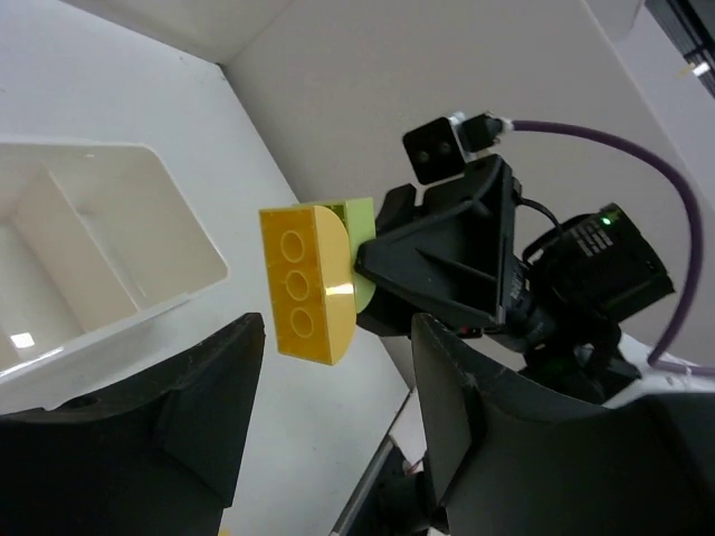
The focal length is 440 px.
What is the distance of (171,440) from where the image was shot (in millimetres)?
75

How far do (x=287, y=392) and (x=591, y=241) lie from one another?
36.8cm

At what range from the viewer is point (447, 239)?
22.7 cm

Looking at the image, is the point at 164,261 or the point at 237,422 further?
the point at 164,261

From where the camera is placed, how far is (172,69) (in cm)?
66.0

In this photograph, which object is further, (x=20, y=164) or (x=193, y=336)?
(x=193, y=336)

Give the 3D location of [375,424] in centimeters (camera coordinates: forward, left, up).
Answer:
(63.3, -2.3, -21.8)

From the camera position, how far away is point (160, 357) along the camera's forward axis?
393mm

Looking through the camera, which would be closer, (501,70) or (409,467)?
(409,467)

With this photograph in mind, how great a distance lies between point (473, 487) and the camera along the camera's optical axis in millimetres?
76

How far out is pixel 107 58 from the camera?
54.3 centimetres

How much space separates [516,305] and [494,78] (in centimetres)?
54.2

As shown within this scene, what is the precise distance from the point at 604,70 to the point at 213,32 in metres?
0.64

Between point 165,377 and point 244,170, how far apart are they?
642 mm

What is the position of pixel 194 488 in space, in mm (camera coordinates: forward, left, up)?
(86, 33, -43)

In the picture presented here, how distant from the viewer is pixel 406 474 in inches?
24.03

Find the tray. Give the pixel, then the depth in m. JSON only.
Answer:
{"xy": [158, 239], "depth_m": 0.395}

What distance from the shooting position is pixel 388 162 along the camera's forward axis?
2.539 ft
